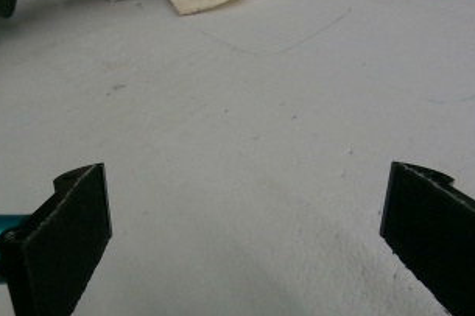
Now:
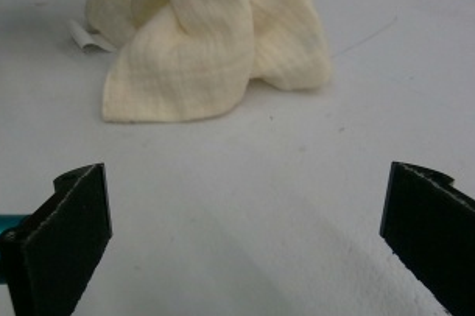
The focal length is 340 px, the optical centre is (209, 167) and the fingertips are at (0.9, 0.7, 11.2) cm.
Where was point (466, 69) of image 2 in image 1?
[416, 53]
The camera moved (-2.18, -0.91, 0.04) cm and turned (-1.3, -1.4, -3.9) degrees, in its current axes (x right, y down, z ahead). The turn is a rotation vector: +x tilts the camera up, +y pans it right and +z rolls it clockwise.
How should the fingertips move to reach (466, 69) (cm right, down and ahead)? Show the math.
In image 1: (416, 53)
Lens distortion: small
Without the rotation = (416, 53) rotated by (1.3, 1.4, 3.9) degrees = (437, 58)
Disparity in x = 437 - 466 = -29 px
Pixels from centre = 437 - 209 = 228 px
Depth = (focal length · move right - pixels from centre · move ahead) / disparity = (340 · (-2.18) - 228 · 0.04) / (-29) = (-741.2 - 9.12) / (-29) = -750.32 / (-29) = 25.9 cm
Right of the camera ≈ 19.8 cm
Down from the camera ≈ -7.6 cm
From the fingertips = (right, down, depth) - fingertips = (19.8, -7.6, 25.9) - (0.9, 0.7, 11.2) = (18.9, -8.3, 14.7) cm
If I closed now, would that point be between the fingertips? no
